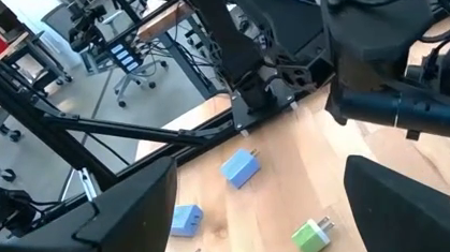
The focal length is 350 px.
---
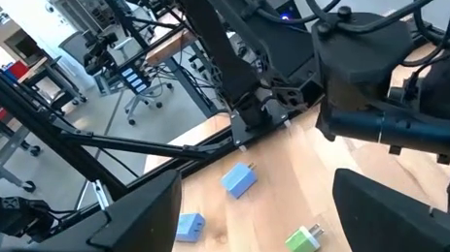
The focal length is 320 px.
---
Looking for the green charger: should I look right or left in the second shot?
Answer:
right
